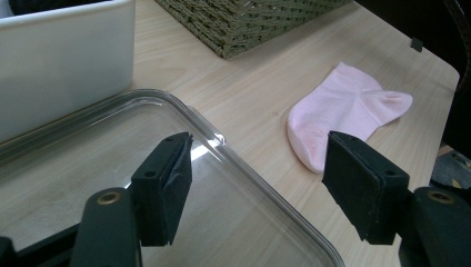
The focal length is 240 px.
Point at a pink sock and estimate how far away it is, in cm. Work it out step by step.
Location: (349, 107)
Opposite edges: (316, 86), (366, 139)
Size in pixels = √((366 − 316)² + (139 − 86)²) = 73 px
Actual size ≈ 7.5 cm
Distance = focal length × actual size / size in pixels = 240 × 7.5 / 73 = 24.7 cm
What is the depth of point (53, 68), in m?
0.127
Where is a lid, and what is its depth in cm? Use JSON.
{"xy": [79, 158], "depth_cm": 15.0}
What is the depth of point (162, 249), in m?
0.135
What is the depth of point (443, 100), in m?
0.342
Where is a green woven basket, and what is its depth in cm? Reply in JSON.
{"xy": [234, 25], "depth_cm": 21.7}
